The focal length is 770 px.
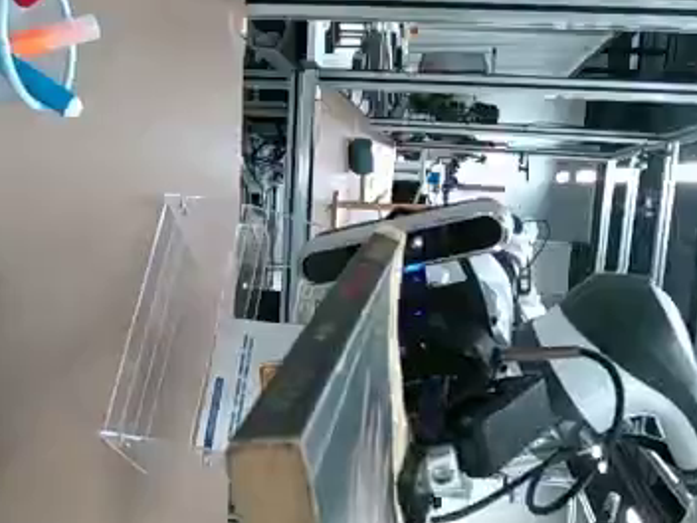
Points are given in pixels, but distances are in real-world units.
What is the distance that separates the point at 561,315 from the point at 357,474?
0.435 m

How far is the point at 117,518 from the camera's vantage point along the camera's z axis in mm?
866

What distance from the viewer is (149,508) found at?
963 millimetres

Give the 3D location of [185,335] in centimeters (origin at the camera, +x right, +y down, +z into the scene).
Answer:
(-22.8, 10.5, 107.1)

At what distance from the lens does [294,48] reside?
194.5 cm

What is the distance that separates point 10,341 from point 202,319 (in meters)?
0.504

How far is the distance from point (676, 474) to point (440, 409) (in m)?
0.281

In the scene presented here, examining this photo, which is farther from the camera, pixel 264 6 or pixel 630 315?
pixel 264 6

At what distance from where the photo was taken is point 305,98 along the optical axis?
189.6 cm

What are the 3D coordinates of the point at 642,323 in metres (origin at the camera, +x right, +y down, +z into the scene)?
(0.212, 0.045, 0.550)

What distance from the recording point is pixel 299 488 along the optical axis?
4.29 inches

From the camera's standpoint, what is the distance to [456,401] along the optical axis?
0.435 meters

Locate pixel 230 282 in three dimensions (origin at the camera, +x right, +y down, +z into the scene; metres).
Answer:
(-0.194, 0.036, 1.268)

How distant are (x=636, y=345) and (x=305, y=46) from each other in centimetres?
153.0

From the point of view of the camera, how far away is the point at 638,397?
1.771ft

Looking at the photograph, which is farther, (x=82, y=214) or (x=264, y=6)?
(x=264, y=6)

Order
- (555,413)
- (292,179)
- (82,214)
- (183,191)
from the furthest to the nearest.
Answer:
(292,179) > (183,191) > (82,214) > (555,413)

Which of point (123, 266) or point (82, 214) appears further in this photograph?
point (123, 266)

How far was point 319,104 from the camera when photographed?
1977mm

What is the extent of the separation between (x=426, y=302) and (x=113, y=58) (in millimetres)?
510

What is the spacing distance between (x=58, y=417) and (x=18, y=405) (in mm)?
75

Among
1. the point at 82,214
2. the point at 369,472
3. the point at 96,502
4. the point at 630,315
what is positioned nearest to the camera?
the point at 369,472

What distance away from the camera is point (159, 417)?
0.980 meters
